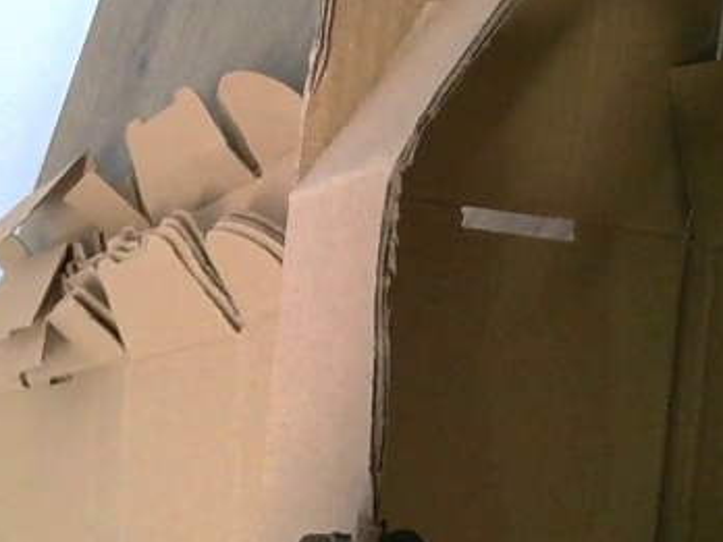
1. Work out how far point (x=431, y=235) is from the camera's viewpoint.
Roughly 14.9 cm
2. Determine the distance from point (x=431, y=235) to point (x=643, y=314).
Roughly 5.8 cm
3. What distance is point (x=643, y=314) from the camera at?
Roughly 17.7 cm
4. camera to point (x=684, y=177) distance pls
Roughly 17.7 cm
5. Camera-to-point (x=561, y=459) range?
Roughly 17.0 cm
6. I'd like the distance from the camera to point (x=285, y=513).
Roughly 10.4 cm
7. Let me know the depth of point (x=435, y=522).
Roughly 15.1 cm
